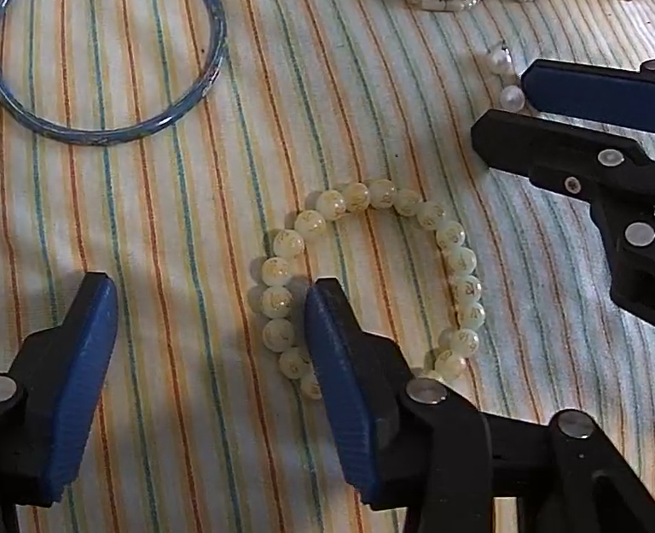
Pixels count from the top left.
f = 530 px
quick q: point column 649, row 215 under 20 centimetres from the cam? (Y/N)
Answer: Y
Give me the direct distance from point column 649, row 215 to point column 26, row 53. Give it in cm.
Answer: 16.6 centimetres
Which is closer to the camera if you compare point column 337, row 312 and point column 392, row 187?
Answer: point column 337, row 312
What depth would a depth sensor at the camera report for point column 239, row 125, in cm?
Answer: 13.3 centimetres
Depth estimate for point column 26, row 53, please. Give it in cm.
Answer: 11.6 centimetres
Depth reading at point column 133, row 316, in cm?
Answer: 11.6 centimetres
